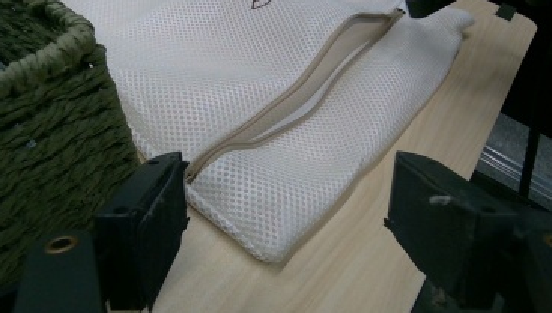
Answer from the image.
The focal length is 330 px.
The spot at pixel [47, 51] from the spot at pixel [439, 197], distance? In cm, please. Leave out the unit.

11.1

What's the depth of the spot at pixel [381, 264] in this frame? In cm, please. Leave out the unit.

20.0

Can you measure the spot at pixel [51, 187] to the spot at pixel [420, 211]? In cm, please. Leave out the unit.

12.5

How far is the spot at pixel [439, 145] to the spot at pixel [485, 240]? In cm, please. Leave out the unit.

22.7

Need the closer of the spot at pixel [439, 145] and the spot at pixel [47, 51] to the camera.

spot at pixel [47, 51]

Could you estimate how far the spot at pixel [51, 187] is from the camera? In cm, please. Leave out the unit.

11.8

